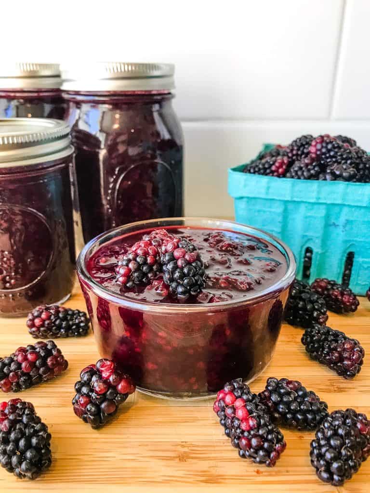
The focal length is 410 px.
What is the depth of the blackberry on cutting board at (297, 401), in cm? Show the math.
Edge pixels: (266, 381), (322, 420)
Actual span ≈ 2.9 cm
Apparent span = √((322 − 266)² + (420 − 381)²) = 68 px
Distance = focal length × actual span / apparent span = 410 × 2.9 / 68 = 17.5 cm
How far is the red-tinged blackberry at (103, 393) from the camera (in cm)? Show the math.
Edge pixels: (117, 366), (75, 415)
Actual span ≈ 2.7 cm
Apparent span = √((117 − 75)² + (415 − 366)²) = 65 px
Distance = focal length × actual span / apparent span = 410 × 2.7 / 65 = 17.0 cm
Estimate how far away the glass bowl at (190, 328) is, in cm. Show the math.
Edge pixels: (76, 275), (295, 275)
Actual span ≈ 9.6 cm
Apparent span = 295 − 76 = 219 px
Distance = focal length × actual span / apparent span = 410 × 9.6 / 219 = 18.0 cm
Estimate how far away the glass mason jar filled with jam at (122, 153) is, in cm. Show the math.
Edge pixels: (116, 62), (137, 221)
Actual span ≈ 10.7 cm
Apparent span = √((137 − 116)² + (221 − 62)²) = 160 px
Distance = focal length × actual span / apparent span = 410 × 10.7 / 160 = 27.4 cm
